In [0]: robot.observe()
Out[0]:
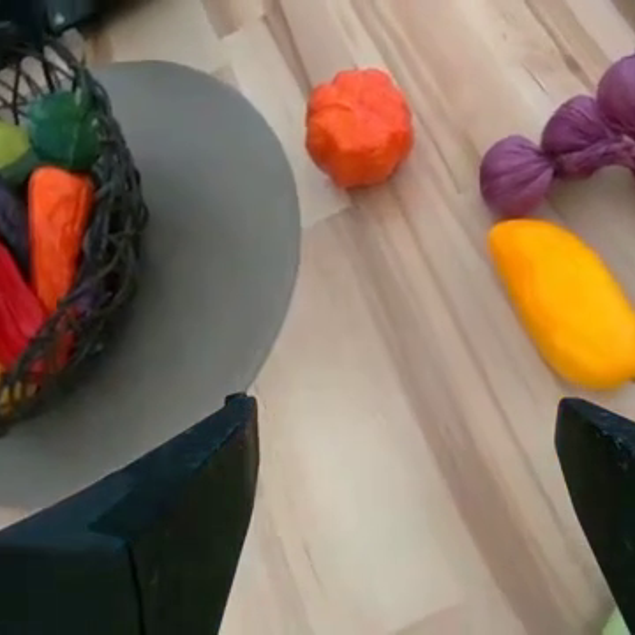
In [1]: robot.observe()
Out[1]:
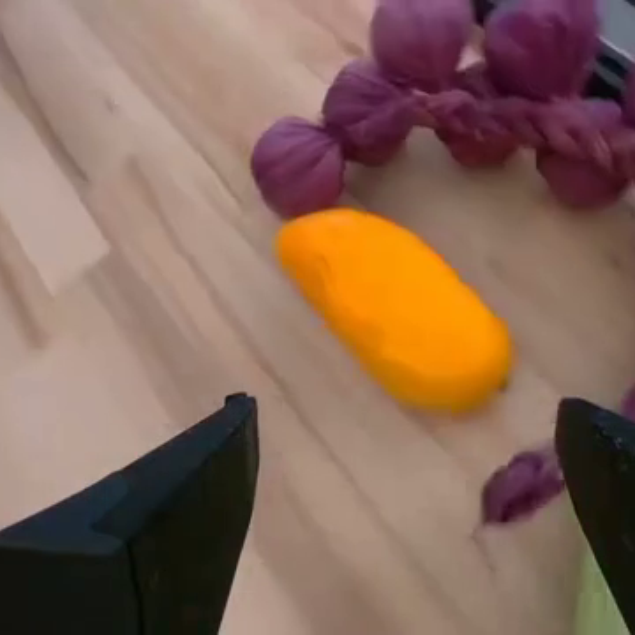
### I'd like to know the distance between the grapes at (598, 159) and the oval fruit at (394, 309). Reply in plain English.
10.7 centimetres

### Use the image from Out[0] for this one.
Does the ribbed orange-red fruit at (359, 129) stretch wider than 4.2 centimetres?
Yes

